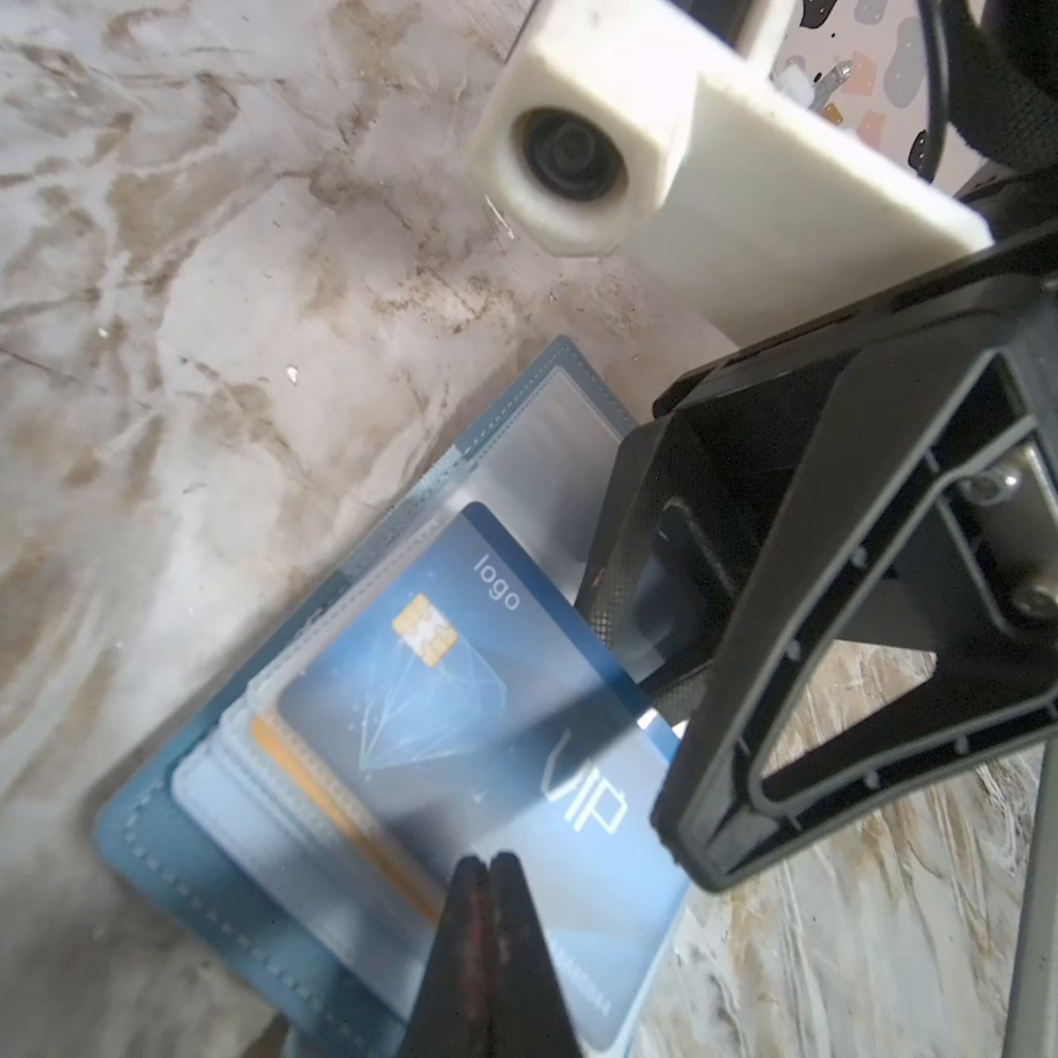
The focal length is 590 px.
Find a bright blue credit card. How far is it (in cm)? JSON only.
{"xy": [465, 707], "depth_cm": 10.9}
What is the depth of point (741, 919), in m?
0.15
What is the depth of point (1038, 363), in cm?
7.8
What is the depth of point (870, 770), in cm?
9.2
